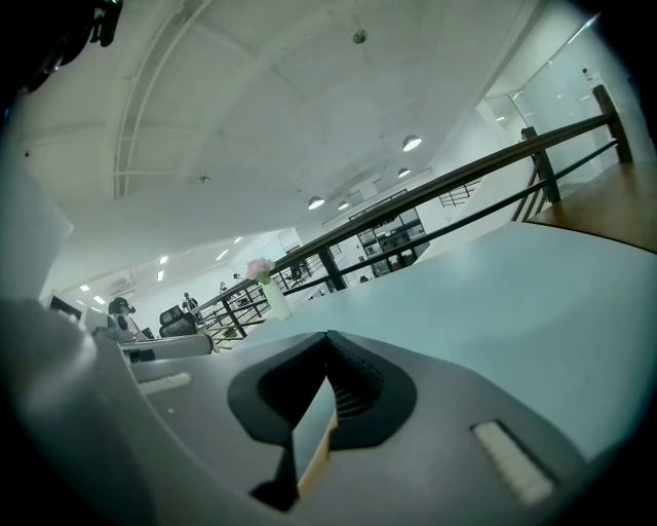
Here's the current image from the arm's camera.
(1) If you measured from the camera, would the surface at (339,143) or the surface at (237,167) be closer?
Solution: surface at (237,167)
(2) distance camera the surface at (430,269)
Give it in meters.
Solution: 0.46
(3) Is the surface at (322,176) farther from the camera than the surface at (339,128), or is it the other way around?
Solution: surface at (322,176)
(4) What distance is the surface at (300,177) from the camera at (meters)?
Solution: 4.32
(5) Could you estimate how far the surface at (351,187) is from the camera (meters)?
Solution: 6.20
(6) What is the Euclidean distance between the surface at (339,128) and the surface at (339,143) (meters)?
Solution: 0.51
